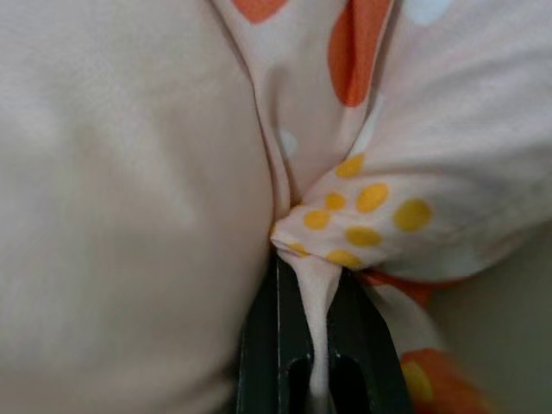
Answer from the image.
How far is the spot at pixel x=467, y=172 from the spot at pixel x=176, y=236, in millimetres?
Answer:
Estimated: 57 millimetres.
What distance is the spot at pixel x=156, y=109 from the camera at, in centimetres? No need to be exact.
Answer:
Maybe 6 centimetres.
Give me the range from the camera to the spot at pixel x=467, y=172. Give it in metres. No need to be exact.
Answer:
Estimated at 0.07 metres.
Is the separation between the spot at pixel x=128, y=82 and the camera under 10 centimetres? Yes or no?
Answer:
yes
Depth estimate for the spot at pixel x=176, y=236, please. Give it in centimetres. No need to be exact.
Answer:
Its depth is about 7 centimetres.
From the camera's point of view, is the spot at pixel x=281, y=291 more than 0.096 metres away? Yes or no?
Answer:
no
